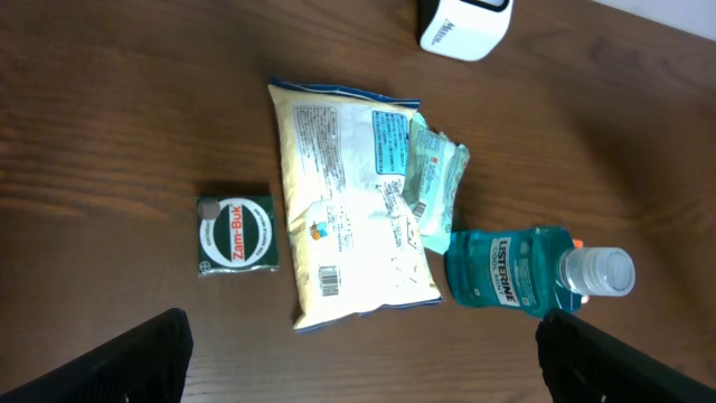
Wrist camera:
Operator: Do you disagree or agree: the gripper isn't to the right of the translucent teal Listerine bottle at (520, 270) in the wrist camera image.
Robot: Agree.
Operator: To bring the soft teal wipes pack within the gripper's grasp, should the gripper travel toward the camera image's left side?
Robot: No.
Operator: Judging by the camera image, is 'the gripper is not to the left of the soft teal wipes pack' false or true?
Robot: False.
